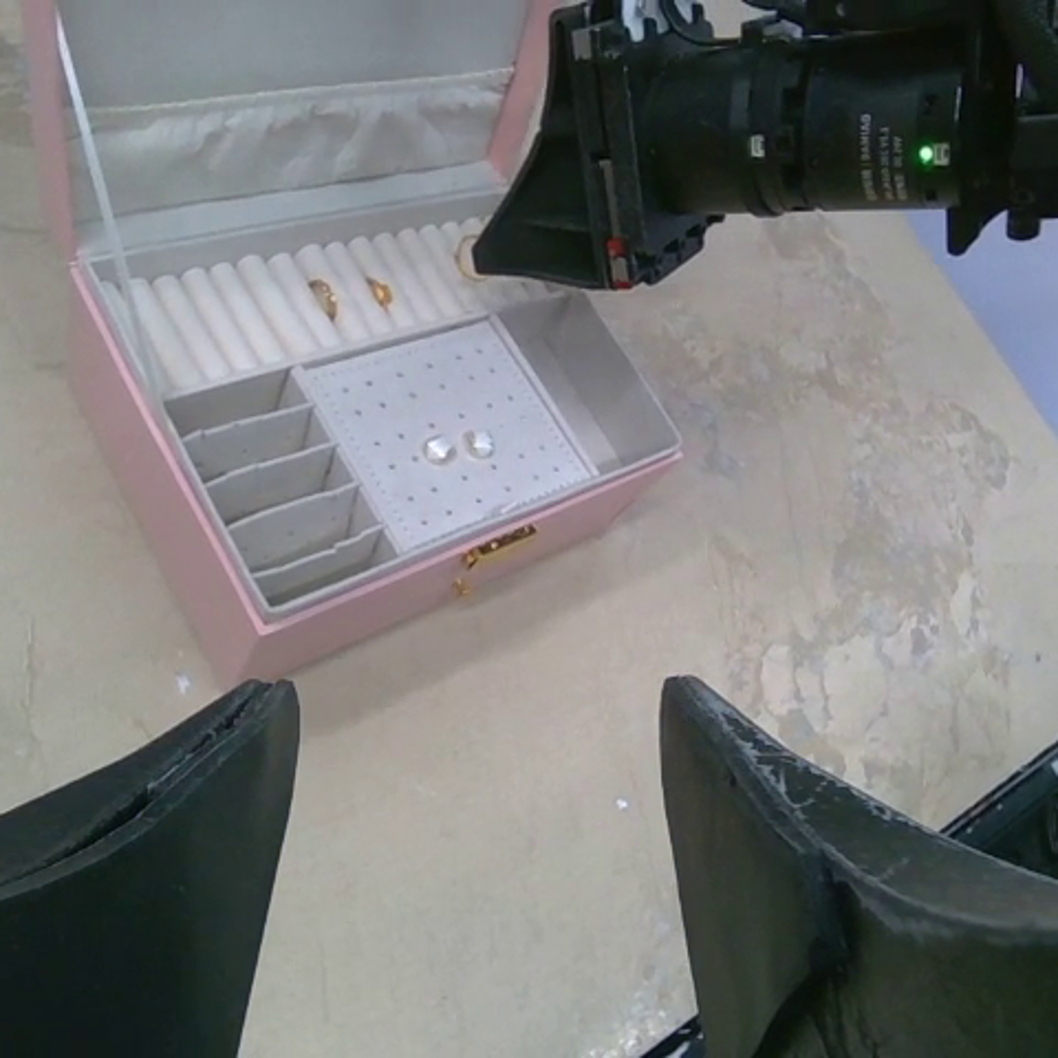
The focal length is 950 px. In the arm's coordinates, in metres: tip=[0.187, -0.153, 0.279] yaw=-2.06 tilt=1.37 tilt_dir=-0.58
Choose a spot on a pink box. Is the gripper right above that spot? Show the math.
Pink box: at (378, 419)
Going straight down, the gripper lands at: (228, 924)
Error right in the image ≈ 0.023 m
Error up in the image ≈ 0.193 m
Image right, in the arm's axes = (cos(yaw), sin(yaw)) = (cos(-2.06), sin(-2.06)) = (-0.470, -0.883)
Image up, in the arm's axes = (-sin(yaw), cos(yaw)) = (0.883, -0.470)
Move = error right · image right + error up · image up = 0.023 · (-0.470, -0.883) + 0.193 · (0.883, -0.470) = (0.160, -0.111) m
Target = tip + move = (0.187, -0.153) + (0.160, -0.111) = (0.347, -0.264) m
Length of the move = √(0.160² + (-0.111)²) = 0.195 m
Lined up (within 0.02 m)? 0.195 ≥ 0.02, so no
